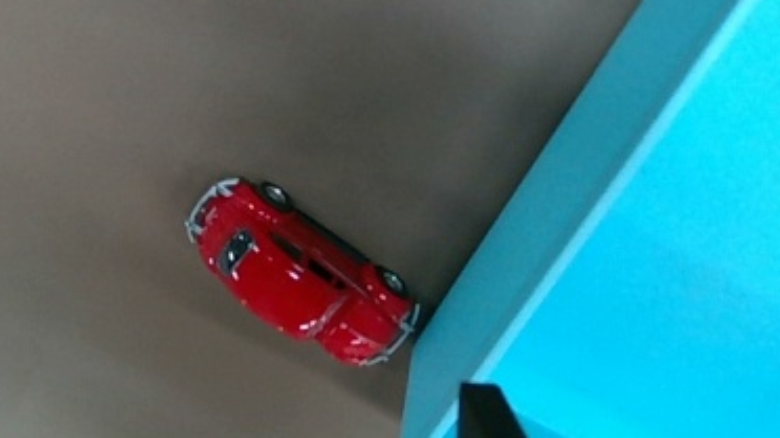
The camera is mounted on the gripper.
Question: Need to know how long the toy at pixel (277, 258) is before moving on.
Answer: ~11.5 centimetres

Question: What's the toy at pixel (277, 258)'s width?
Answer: ~5.1 centimetres

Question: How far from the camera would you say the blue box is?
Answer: ~37.3 centimetres

